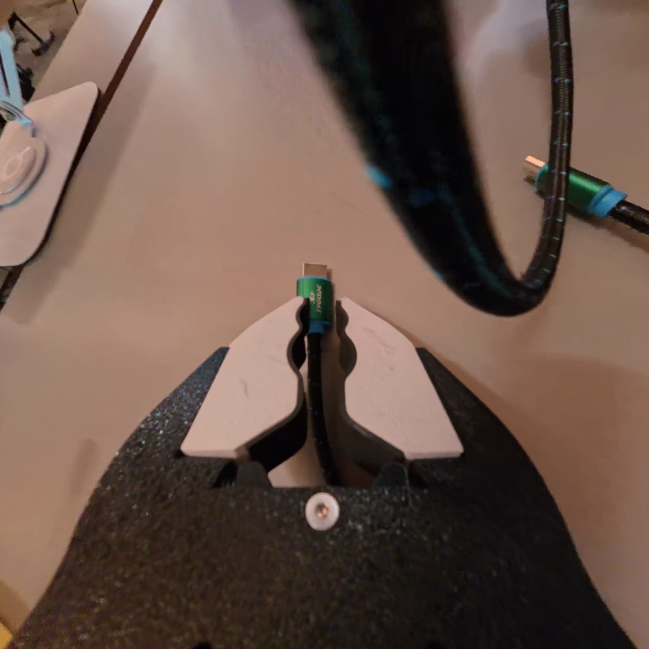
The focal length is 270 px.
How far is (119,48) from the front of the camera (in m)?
0.318

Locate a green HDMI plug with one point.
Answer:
(315,293)

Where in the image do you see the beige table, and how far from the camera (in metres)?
[210,210], 0.206 metres

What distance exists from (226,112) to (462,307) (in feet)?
0.807

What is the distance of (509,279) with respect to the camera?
0.424 ft

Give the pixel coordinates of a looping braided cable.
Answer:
(558, 147)

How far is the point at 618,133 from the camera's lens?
13.2 cm

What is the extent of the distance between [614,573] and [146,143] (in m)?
0.403

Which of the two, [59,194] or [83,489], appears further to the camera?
[59,194]

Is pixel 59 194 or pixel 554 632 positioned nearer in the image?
pixel 554 632

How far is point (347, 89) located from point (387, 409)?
225mm

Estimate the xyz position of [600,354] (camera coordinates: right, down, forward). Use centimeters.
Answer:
(11.5, 1.3, 11.4)

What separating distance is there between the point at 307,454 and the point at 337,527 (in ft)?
0.324

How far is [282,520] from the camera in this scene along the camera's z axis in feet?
0.157

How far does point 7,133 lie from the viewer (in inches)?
13.15

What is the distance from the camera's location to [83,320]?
21.8cm

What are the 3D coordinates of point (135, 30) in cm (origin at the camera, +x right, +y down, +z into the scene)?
(-22.1, -34.3, 31.8)

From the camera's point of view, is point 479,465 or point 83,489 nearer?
point 479,465

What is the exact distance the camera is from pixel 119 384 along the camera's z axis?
190 mm

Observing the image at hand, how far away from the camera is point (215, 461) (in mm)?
61

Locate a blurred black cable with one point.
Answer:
(379, 105)
